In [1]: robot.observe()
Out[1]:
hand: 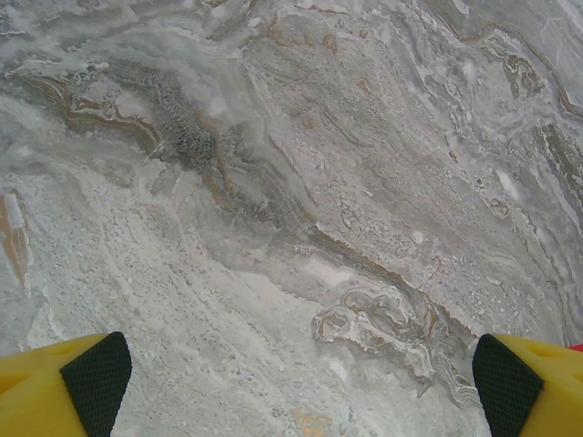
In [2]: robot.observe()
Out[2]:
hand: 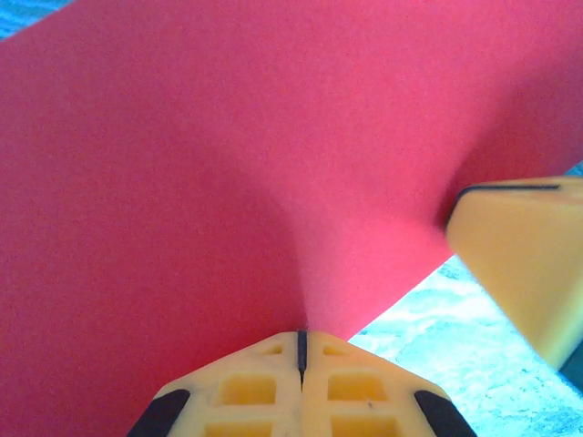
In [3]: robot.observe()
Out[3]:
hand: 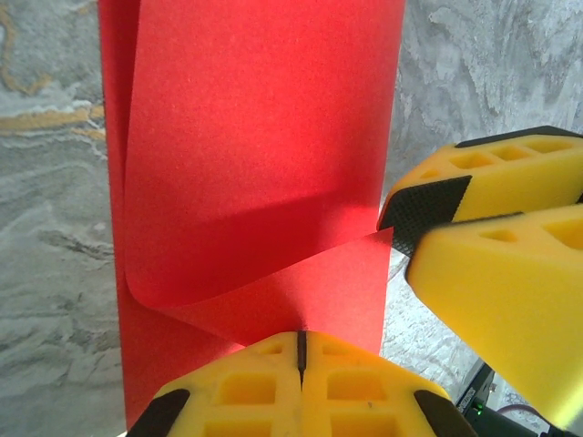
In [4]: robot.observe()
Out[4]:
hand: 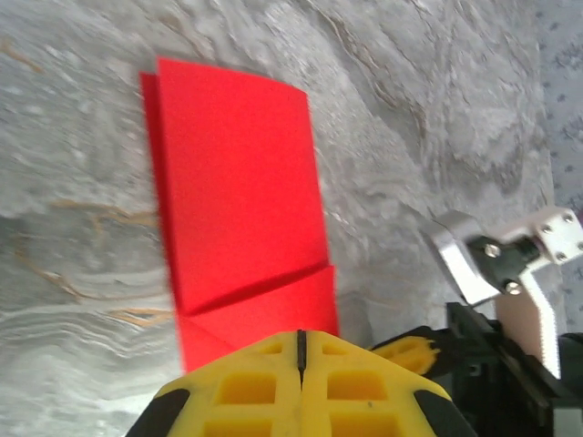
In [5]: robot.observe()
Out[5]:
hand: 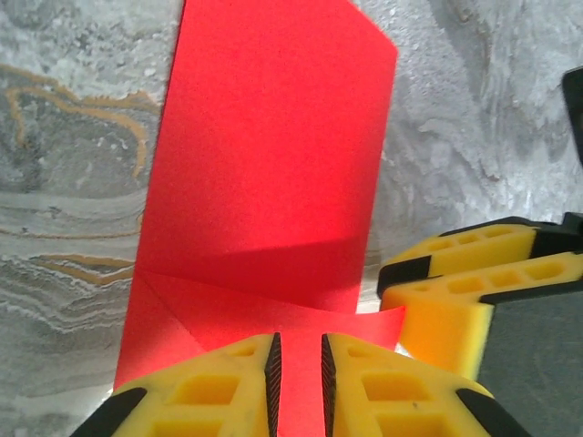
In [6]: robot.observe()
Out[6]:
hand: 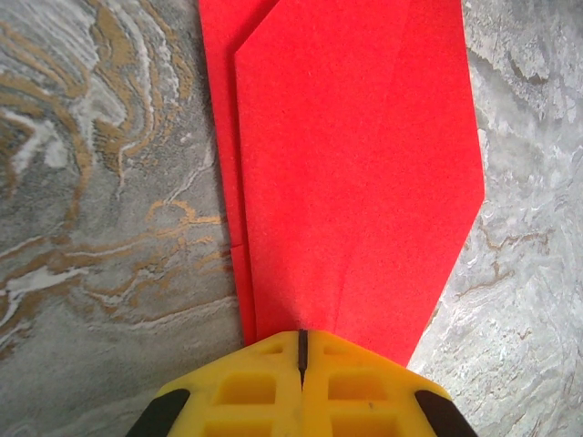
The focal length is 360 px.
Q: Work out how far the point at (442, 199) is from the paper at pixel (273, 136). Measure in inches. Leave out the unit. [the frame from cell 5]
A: 4.9
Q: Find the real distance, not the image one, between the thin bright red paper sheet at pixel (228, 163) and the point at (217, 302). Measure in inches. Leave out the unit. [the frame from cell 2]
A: 1.2
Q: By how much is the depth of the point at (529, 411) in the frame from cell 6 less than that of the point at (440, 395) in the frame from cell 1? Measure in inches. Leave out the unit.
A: 2.7
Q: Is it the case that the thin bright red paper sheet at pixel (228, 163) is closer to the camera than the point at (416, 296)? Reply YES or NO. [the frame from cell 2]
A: YES
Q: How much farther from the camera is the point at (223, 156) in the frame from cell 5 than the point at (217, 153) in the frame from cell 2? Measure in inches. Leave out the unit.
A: 1.4
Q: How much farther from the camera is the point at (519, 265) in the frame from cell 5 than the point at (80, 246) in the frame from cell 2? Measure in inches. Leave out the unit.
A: 1.9
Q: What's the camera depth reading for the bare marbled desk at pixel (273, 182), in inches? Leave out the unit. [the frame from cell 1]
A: 9.7
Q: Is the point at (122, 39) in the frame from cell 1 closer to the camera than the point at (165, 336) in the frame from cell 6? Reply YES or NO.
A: NO
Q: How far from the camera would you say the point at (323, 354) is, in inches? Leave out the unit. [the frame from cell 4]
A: 3.1
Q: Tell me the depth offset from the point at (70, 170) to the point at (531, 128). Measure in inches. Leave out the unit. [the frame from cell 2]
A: 1.4
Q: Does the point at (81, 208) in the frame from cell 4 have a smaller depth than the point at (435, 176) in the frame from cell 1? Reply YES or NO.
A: YES
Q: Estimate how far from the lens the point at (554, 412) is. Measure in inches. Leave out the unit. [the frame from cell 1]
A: 2.6
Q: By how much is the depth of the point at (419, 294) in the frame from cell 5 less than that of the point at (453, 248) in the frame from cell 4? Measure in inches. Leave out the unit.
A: 1.8
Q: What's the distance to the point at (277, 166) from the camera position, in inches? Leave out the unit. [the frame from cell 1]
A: 9.8
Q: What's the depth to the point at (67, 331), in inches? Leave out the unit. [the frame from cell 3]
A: 2.5
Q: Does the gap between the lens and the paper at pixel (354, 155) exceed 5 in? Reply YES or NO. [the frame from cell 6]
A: NO
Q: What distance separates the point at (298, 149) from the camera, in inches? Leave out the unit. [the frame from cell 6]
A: 3.4
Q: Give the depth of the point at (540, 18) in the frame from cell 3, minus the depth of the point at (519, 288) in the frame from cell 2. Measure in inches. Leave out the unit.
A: 6.5
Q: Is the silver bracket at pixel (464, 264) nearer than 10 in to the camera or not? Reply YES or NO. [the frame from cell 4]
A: YES
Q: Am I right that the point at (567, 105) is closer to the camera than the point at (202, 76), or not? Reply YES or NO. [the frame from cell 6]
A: NO
